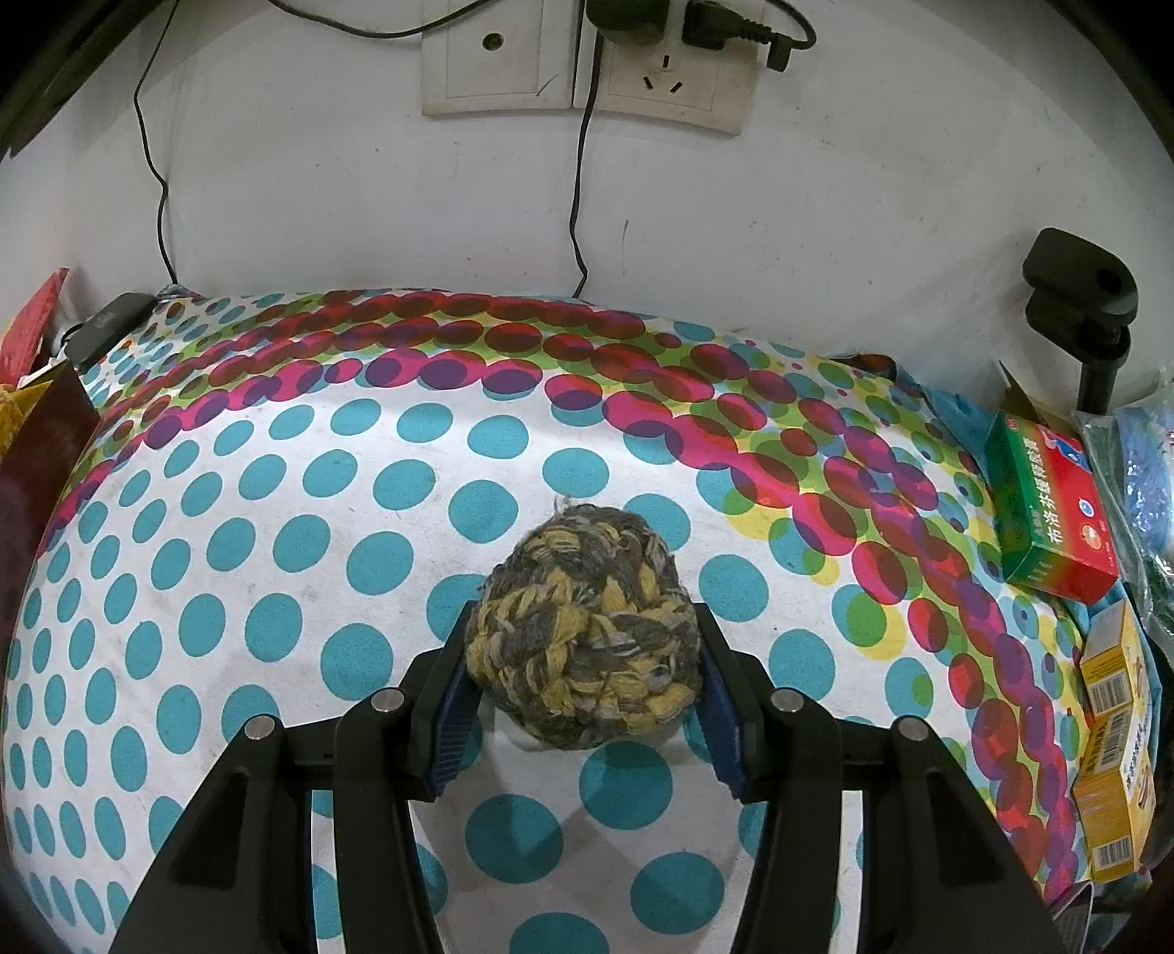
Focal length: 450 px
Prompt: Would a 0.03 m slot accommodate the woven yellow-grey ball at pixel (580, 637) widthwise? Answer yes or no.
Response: No

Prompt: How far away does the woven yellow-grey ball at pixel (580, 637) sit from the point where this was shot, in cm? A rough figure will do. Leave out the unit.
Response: 8

